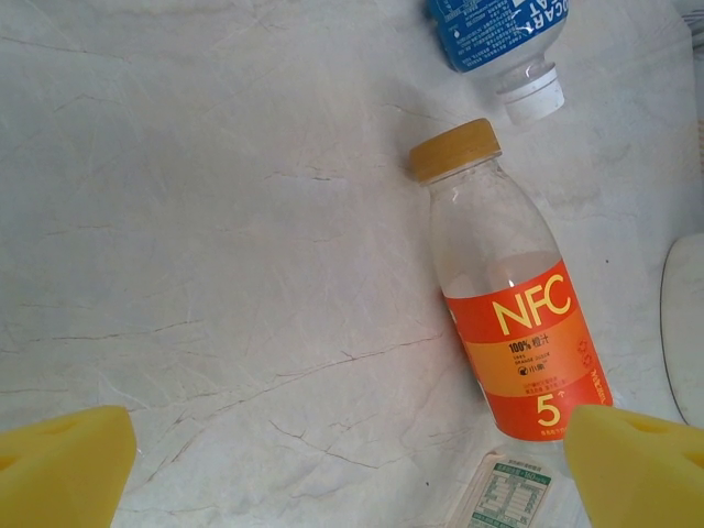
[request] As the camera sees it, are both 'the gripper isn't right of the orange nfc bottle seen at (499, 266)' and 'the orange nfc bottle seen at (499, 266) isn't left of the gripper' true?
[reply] Yes
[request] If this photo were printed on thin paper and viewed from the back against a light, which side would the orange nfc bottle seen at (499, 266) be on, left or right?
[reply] Left
